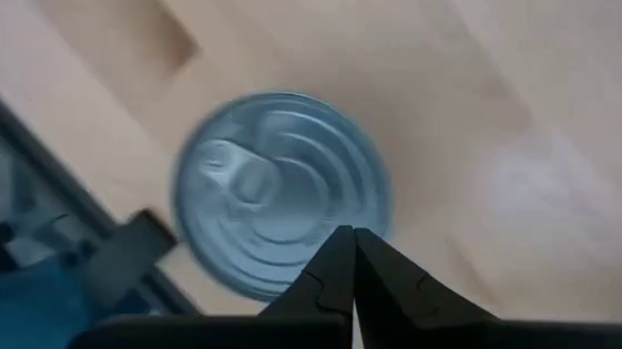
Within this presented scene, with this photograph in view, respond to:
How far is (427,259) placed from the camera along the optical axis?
0.549 ft

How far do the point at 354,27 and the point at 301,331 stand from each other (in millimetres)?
141

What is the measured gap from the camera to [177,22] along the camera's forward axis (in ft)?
0.517

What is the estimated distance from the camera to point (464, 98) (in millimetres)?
152

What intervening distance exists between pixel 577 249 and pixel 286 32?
162 millimetres

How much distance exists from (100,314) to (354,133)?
0.152 metres

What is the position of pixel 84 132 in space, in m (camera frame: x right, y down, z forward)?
(-0.107, -0.020, 0.172)

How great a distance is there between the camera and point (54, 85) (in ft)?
0.554

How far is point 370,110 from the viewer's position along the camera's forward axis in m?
0.157

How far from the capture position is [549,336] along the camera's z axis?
3.4 centimetres

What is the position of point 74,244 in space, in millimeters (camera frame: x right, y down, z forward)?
(-120, 36, 184)

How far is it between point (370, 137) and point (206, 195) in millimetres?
79

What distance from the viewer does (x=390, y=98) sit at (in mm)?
155

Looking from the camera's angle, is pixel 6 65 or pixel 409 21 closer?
pixel 409 21

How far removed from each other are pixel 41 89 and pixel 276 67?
0.366ft

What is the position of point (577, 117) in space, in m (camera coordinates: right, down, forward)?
(0.113, -0.024, 0.148)

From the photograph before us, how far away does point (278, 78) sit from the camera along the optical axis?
15.8 cm

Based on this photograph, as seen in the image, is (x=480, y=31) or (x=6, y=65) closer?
(x=480, y=31)

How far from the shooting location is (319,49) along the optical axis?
0.505ft

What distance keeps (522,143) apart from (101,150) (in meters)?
0.193

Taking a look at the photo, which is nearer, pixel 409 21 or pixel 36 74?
pixel 409 21
